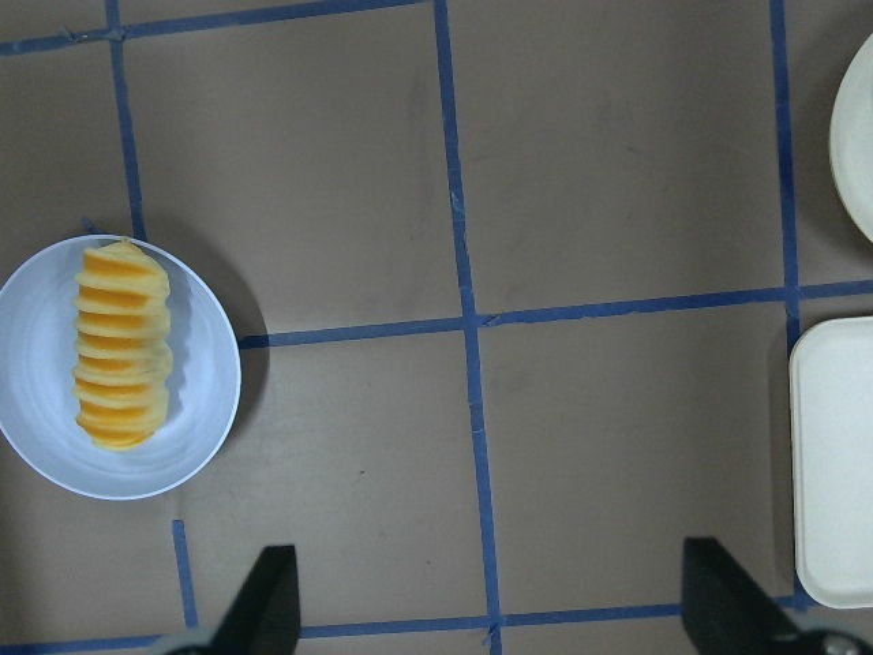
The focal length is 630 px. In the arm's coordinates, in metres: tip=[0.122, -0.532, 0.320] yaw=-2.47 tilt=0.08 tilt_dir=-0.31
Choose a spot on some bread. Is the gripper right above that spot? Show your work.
Bread: pixel (120, 344)
Where the gripper would land: (478, 388)
Error right in the image: about -0.253 m
Error up in the image: about 0.043 m
Image right, in the arm's axes = (cos(yaw), sin(yaw)) = (cos(-2.47), sin(-2.47)) = (-0.783, -0.622)
Image up, in the arm's axes = (-sin(yaw), cos(yaw)) = (0.622, -0.783)
Move = error right * image right + error up * image up = -0.253 * (-0.783, -0.622) + 0.043 * (0.622, -0.783) = (0.225, 0.124) m
Target = tip + move = (0.122, -0.532) + (0.225, 0.124) = (0.347, -0.408) m
Distance to move = sqrt(0.225^2 + 0.124^2) = 0.257 m
Lined up (within 0.02 m)? 0.257 >= 0.02, so no
